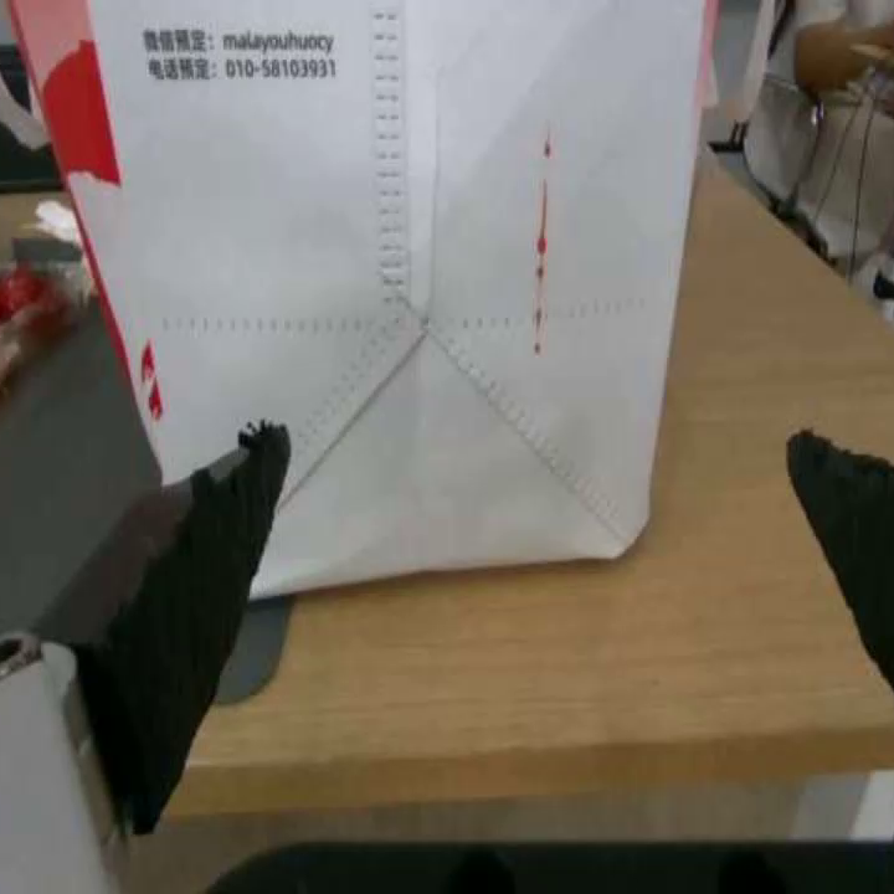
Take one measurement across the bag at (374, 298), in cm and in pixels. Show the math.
Real size ≈ 21.2 cm
Edge pixels: (109, 298), (674, 298)
Apparent size = 674 − 109 = 565 px
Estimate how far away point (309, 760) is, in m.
0.218
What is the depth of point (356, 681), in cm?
23.9
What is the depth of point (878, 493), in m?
0.097
